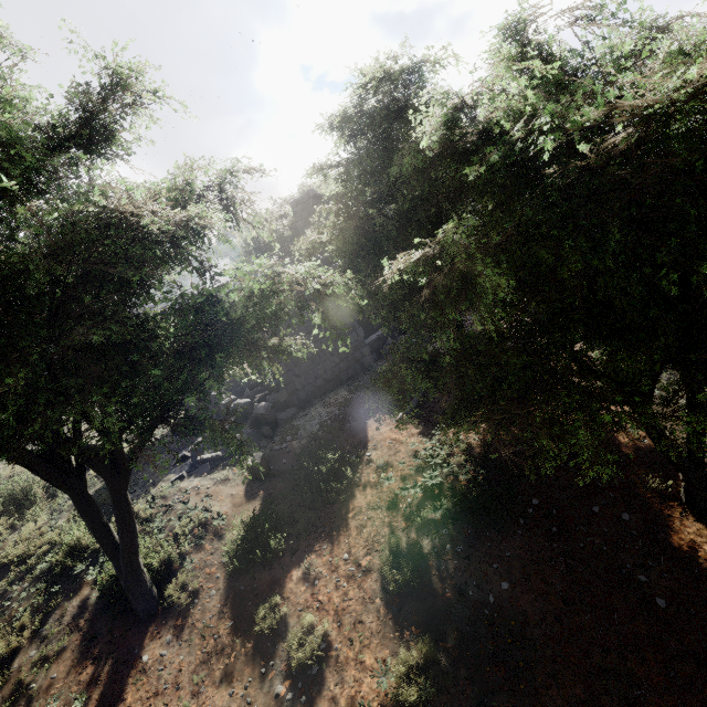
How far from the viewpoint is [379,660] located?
5.18m

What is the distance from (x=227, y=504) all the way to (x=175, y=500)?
1.34 metres

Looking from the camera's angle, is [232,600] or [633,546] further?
[232,600]

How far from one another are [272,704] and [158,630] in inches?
102

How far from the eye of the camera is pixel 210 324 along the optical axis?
4.64 m

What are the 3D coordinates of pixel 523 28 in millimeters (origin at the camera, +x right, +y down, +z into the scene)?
(1901, -3647, 3963)

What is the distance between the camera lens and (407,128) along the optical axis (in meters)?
7.73

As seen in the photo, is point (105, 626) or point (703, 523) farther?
point (105, 626)

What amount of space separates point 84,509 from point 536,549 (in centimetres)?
789

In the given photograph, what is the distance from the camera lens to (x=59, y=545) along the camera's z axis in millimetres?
8250

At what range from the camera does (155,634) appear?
6.29 metres

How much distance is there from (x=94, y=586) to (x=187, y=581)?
2.26 m

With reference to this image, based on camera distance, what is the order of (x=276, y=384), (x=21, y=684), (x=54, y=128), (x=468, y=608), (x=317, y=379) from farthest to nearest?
(x=317, y=379) → (x=276, y=384) → (x=21, y=684) → (x=468, y=608) → (x=54, y=128)

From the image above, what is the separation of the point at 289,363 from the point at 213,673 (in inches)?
327

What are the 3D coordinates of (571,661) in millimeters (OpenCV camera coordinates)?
(2939, 4144, 4762)

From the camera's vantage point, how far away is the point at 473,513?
6941 mm

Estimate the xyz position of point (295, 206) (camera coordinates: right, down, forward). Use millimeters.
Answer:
(-3422, -8702, 20859)

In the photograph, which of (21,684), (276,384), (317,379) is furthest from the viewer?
(317,379)

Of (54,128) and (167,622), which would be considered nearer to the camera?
(54,128)

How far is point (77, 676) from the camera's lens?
19.6 feet

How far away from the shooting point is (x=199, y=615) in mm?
6395

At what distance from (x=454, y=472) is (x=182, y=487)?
7367 millimetres

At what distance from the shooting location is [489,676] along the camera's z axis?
485 cm
